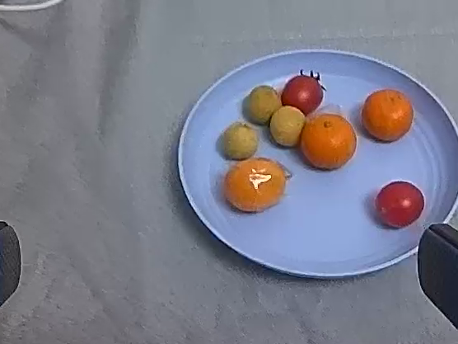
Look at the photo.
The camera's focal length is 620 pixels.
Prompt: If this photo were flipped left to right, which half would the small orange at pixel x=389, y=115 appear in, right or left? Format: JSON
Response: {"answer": "left"}

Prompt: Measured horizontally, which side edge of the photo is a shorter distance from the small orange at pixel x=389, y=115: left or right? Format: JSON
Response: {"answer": "right"}

